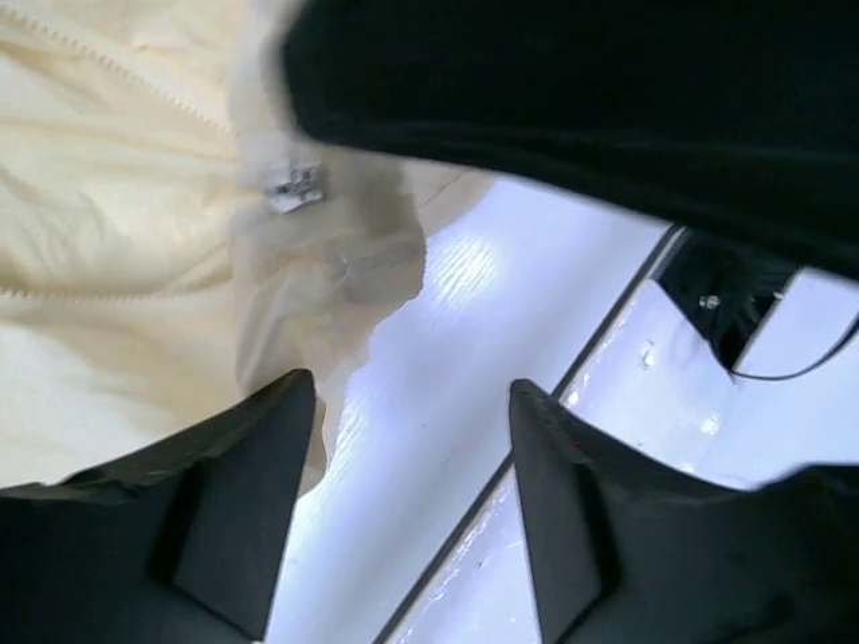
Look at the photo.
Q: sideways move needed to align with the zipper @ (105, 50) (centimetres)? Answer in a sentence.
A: Taken left-right from the claw, the zipper @ (105, 50) is located 13.2 centimetres left.
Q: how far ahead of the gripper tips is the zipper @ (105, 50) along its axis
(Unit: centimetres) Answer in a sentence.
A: The fingertips would draw level with the zipper @ (105, 50) after a forward move of 14.7 centimetres.
